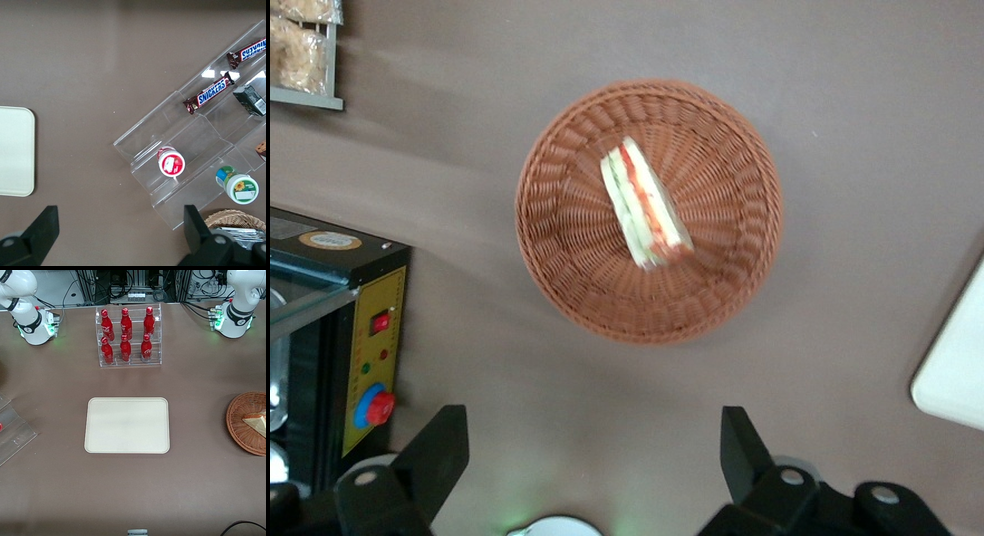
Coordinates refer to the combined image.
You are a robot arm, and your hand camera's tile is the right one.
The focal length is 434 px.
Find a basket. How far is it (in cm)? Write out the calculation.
Location: (715, 290)
Edge pixels: (516, 212), (781, 212)
Size in the image = 781 - 516 = 265 px
Real size ≈ 29.1 cm
Depth = focal length * real size / size in the image = 434 * 29.1 / 265 = 47.7 cm
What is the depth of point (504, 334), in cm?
58.9
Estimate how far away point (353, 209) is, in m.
0.553
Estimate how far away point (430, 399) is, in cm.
62.6
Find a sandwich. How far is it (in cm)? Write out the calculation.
Location: (645, 202)
Edge pixels: (615, 215), (663, 190)
Size in the image = sqrt((663 - 615)^2 + (215 - 190)^2) = 54 px
Real size ≈ 5.4 cm
Depth = focal length * real size / size in the image = 434 * 5.4 / 54 = 43.4 cm
